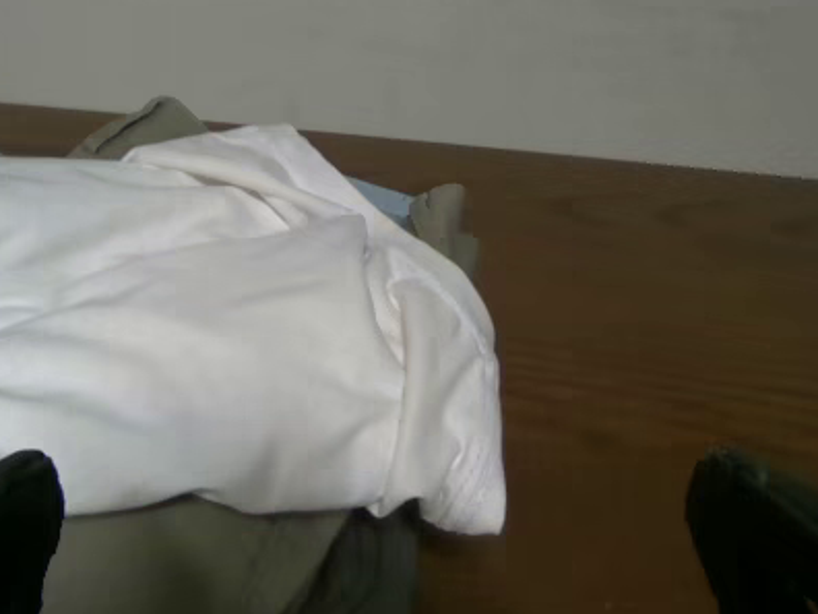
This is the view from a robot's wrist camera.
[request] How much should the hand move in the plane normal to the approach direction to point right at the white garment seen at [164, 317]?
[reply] 6.8 cm to the left and 4.2 cm down
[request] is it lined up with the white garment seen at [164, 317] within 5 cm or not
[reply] No
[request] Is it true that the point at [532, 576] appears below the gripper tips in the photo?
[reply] Yes
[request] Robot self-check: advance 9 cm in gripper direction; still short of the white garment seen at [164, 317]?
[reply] Yes
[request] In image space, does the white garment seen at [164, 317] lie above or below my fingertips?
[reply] Above
